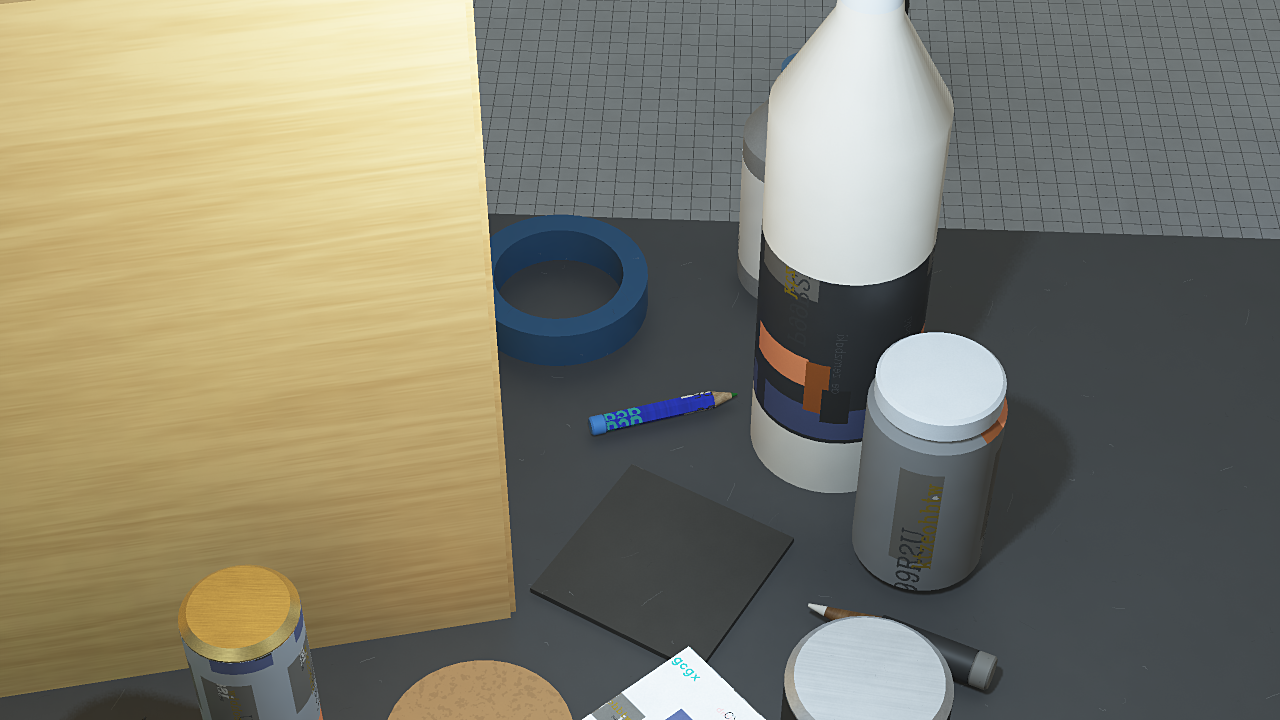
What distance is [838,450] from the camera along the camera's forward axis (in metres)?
1.08

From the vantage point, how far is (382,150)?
82.0 cm

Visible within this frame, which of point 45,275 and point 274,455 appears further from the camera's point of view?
point 274,455

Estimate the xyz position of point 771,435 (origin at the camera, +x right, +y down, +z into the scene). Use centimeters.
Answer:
(7.1, 4.1, 110.2)

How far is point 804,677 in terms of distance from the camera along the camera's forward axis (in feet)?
2.92

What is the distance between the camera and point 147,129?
2.593 feet

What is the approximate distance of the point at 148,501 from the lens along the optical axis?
0.94 metres

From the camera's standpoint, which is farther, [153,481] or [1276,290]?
[1276,290]

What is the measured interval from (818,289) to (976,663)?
0.658 ft

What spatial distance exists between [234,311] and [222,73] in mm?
124

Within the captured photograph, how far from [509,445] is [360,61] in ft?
1.26

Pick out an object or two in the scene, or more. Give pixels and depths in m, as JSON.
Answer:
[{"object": "pencil", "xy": [657, 411], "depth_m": 1.139}, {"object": "jar", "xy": [929, 460], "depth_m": 0.984}]

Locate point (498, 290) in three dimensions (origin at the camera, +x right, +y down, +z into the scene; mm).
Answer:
(-84, -41, 1219)

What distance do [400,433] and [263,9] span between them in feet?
0.80

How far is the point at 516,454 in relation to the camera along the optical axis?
112.9 centimetres

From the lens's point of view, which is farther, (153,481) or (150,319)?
(153,481)

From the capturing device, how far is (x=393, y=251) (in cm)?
85.9

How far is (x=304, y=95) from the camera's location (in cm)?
79.3
